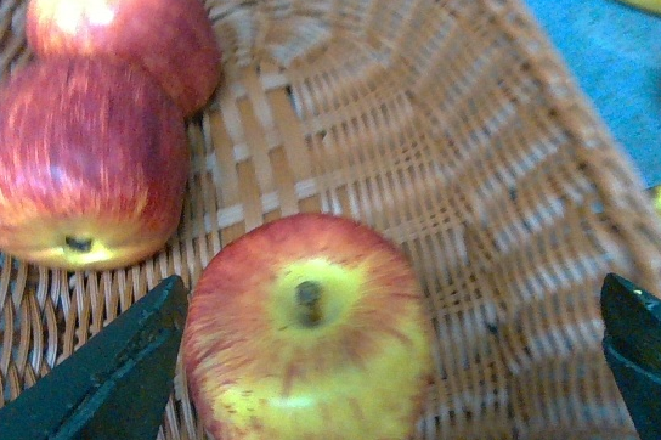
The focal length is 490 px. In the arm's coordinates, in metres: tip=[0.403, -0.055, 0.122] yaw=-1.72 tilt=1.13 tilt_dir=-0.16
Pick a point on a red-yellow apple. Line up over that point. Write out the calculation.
Red-yellow apple: at (308, 344)
Where the gripper would land: (372, 324)
Error right in the image: about -0.016 m
Error up in the image: about -0.005 m
Image right, in the arm's axes = (cos(yaw), sin(yaw)) = (cos(-1.72), sin(-1.72)) = (-0.149, -0.989)
Image up, in the arm's axes = (-sin(yaw), cos(yaw)) = (0.989, -0.149)
Move = error right * image right + error up * image up = -0.016 * (-0.149, -0.989) + (-0.005) * (0.989, -0.149) = (-0.003, 0.017) m
Goal = tip + move = (0.403, -0.055) + (-0.003, 0.017) = (0.400, -0.038) m
Length of the move = sqrt((-0.003)^2 + 0.017^2) = 0.017 m
Lined up to begin with (within 0.02 m)? 0.017 < 0.02, so yes
